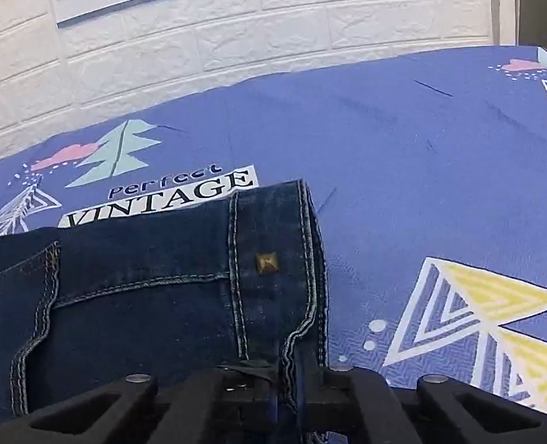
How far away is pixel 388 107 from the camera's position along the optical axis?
0.383 metres

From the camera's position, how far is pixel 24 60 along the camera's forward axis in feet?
1.694

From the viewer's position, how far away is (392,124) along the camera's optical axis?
13.73 inches

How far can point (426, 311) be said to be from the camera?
0.174 metres

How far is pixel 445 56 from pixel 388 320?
463 mm

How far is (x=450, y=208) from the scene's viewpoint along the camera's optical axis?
0.772 feet

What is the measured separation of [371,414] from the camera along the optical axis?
7.3cm

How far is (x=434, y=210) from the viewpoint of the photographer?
0.237 metres

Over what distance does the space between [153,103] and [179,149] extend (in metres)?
0.240

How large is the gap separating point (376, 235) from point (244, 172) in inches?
5.05

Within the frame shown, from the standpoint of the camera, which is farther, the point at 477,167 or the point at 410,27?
the point at 410,27

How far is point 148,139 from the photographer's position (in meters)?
0.423

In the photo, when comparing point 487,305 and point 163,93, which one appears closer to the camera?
point 487,305

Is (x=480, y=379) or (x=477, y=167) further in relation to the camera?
(x=477, y=167)

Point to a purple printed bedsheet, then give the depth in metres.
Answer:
[431, 165], 0.280 metres

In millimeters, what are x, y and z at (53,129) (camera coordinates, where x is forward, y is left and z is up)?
(573, 322, 138)

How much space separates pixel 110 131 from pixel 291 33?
279mm

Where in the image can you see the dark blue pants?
[99,293]

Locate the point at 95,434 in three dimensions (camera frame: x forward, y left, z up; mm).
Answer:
(62, 30, -35)
